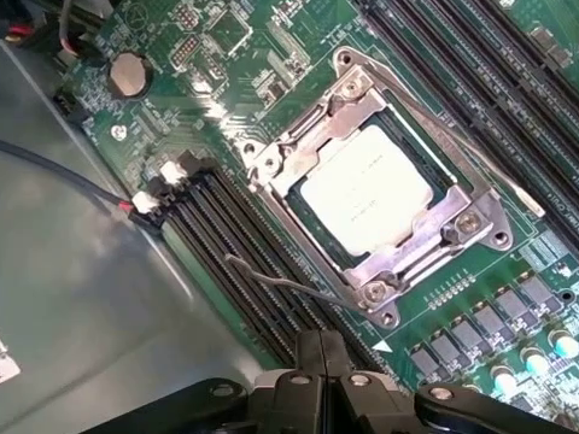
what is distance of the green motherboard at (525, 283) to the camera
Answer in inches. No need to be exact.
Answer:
7 in or so.
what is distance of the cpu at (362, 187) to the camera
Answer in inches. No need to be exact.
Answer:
7 in or so.
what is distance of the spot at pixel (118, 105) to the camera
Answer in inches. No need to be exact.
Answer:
9 in or so.
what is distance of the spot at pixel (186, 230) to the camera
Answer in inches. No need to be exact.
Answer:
9 in or so.
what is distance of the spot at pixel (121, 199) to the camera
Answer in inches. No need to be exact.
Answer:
9 in or so.
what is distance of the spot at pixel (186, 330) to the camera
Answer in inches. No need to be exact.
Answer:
8 in or so.
